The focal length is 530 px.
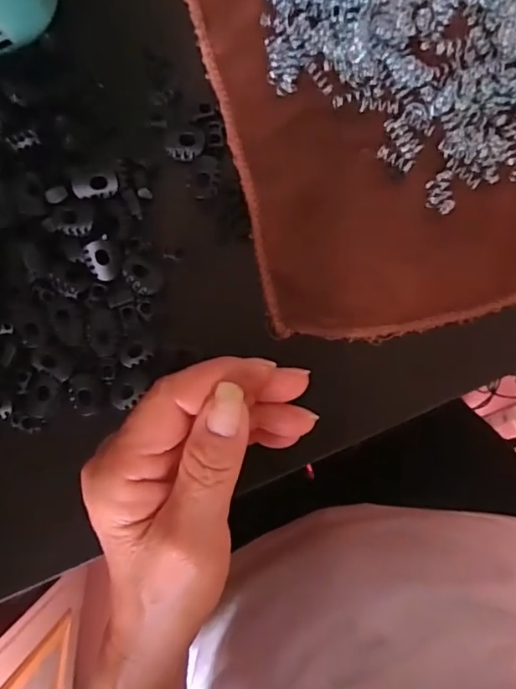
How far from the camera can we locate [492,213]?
0.262 metres

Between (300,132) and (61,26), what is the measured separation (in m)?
0.133

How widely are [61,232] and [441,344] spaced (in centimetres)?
30.6

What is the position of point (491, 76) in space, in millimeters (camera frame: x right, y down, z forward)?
(113, -130, 259)

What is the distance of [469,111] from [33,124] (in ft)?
0.692

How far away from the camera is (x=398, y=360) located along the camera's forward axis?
44.2 centimetres

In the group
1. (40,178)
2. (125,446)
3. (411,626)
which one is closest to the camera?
(125,446)

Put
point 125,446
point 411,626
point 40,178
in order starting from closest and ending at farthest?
1. point 125,446
2. point 40,178
3. point 411,626

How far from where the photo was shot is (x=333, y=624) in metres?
0.311

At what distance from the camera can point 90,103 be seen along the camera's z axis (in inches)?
10.37

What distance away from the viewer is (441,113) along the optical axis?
26.1cm

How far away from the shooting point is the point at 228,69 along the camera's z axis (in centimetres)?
26.8

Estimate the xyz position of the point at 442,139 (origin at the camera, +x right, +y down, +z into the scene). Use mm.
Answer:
(90, -100, 261)

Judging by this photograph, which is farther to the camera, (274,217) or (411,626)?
(411,626)

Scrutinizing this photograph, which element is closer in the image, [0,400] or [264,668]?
[0,400]

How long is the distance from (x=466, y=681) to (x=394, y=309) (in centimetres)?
19.1

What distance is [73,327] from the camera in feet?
0.867

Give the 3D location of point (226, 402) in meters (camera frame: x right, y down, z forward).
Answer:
(-0.012, 0.022, 0.202)

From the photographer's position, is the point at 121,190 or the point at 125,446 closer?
the point at 125,446

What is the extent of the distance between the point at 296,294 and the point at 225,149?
0.265 feet

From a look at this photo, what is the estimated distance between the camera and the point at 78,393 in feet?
0.866

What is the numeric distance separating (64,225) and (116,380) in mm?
80

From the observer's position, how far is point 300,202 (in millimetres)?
264
